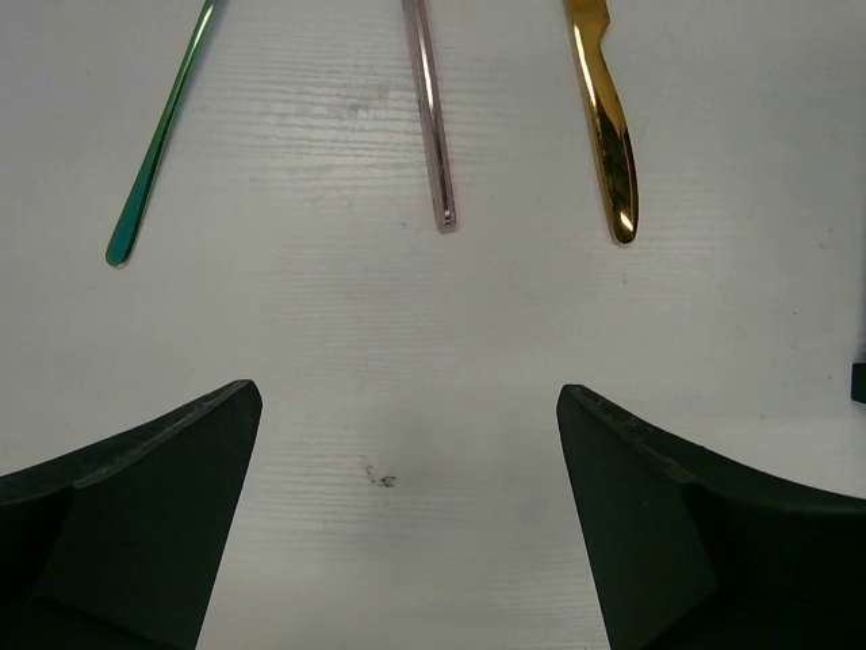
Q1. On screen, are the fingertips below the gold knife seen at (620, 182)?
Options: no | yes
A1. yes

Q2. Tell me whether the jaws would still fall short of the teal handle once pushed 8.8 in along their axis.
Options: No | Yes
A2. No

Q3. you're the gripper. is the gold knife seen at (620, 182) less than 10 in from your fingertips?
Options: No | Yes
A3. Yes

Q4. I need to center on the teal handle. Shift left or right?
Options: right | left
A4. left

